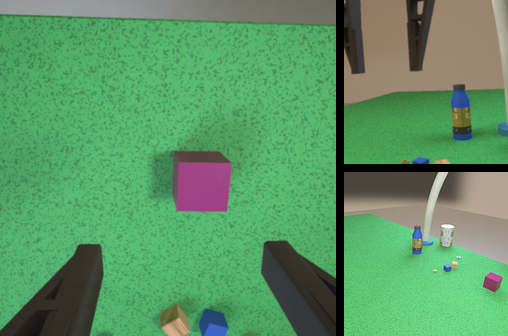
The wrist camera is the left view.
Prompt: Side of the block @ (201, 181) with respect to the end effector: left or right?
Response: The answer is right.

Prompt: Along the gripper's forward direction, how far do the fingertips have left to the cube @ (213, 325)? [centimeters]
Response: 17.1 cm in the pointing direction.

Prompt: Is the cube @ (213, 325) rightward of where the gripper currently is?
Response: yes

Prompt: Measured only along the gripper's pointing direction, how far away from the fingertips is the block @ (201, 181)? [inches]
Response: That'd be 5.9 in.

